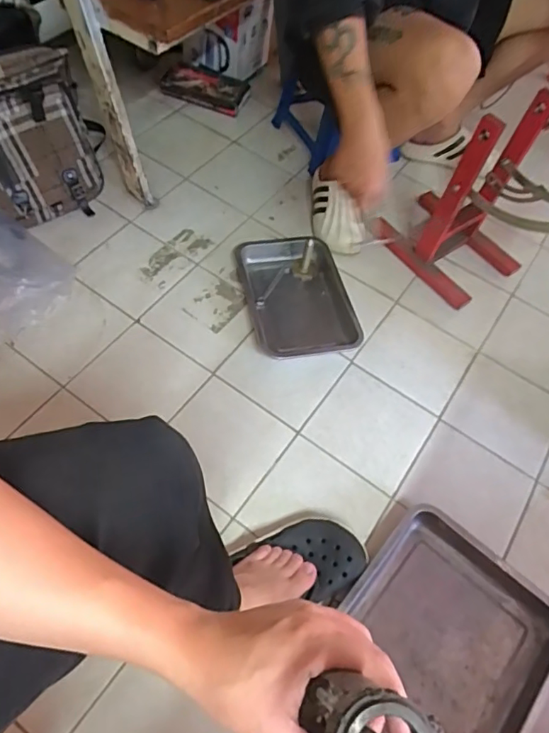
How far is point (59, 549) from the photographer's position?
31.7 centimetres

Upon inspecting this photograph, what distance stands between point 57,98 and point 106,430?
0.859 meters

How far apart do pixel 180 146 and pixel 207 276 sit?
39.8cm

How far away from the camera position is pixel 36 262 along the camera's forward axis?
982 millimetres

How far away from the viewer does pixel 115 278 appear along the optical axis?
3.569ft

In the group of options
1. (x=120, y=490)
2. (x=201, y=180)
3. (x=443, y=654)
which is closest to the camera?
(x=120, y=490)

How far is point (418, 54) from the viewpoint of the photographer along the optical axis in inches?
30.78

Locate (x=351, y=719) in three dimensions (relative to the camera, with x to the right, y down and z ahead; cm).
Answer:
(3.4, 15.9, 24.6)

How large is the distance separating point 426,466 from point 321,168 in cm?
67.8

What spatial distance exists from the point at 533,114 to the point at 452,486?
67.3 cm

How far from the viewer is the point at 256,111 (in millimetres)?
1370

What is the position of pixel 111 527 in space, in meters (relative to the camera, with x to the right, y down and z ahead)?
(-0.116, 0.113, 0.373)

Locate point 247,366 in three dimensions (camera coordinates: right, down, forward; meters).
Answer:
(-0.053, 0.000, 1.027)

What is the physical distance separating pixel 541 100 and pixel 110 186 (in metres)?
0.870

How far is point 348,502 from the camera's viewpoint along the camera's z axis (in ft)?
2.997

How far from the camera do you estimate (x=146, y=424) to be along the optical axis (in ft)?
1.425

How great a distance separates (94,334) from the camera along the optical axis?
1027mm

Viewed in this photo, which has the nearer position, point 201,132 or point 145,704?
point 145,704

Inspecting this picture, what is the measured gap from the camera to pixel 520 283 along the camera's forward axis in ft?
3.901

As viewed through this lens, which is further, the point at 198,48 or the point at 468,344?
the point at 198,48

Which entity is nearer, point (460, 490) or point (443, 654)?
point (443, 654)

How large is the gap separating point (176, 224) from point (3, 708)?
0.989 metres

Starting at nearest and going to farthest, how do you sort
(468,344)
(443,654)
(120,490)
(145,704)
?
(120,490), (145,704), (443,654), (468,344)
